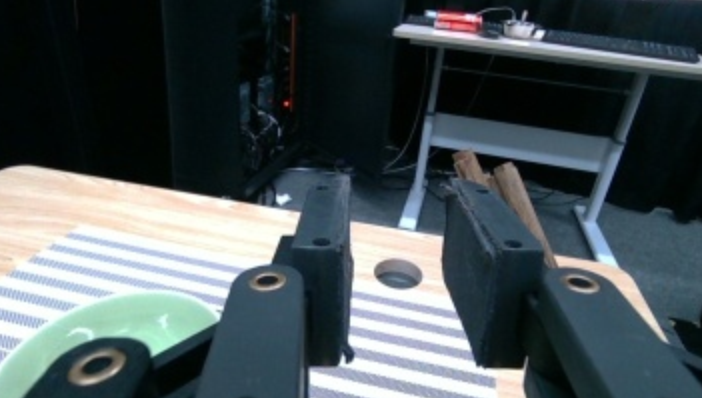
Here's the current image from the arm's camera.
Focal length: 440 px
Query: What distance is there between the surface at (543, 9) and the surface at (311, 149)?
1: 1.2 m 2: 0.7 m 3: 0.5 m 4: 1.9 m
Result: 1
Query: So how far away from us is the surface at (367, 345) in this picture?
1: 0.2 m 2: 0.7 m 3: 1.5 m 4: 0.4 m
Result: 4
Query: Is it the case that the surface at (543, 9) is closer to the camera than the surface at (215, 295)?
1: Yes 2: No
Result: 2
